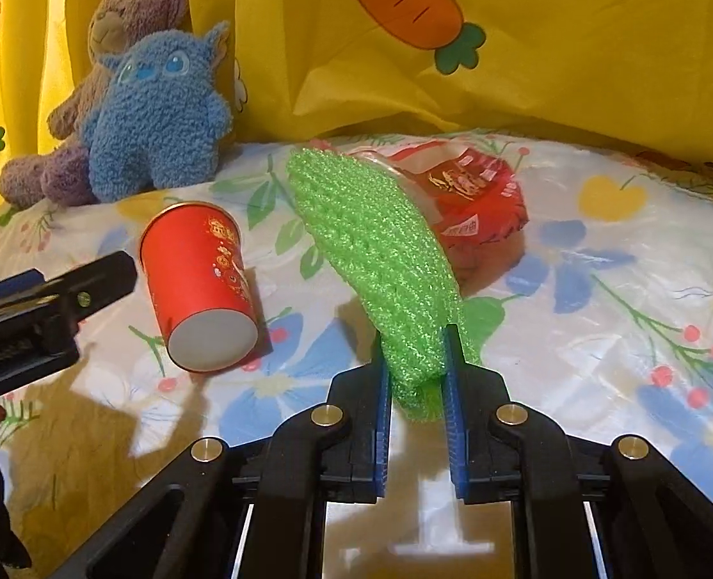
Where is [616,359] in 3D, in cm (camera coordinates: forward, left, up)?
(18.1, -13.9, -4.3)

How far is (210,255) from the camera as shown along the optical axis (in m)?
0.20

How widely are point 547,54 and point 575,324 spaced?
244 mm

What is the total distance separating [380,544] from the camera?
0.447 ft

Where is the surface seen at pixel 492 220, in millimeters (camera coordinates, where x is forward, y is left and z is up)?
(225, -81, 41)

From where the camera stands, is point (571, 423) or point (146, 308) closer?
point (571, 423)

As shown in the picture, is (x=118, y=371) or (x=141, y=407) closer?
(x=141, y=407)

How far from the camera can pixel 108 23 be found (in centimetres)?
39.3

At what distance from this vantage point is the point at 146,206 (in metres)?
0.35

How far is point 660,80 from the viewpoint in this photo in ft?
0.70

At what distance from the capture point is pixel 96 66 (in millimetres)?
367

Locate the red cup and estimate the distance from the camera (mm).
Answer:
(201, 281), 193 mm

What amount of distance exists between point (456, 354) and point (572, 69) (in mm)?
310

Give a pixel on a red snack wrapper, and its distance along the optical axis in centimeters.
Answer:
[470,204], 23.0 centimeters

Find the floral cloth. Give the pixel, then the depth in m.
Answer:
(674, 242), 0.224 m

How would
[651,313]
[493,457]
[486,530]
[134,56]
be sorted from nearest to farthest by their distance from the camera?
1. [493,457]
2. [486,530]
3. [651,313]
4. [134,56]

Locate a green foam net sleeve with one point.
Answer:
(377, 261)

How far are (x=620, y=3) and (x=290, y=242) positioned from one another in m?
0.32

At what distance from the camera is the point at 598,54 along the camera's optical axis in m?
0.24

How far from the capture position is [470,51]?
0.34 m

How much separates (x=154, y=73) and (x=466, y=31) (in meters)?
0.34
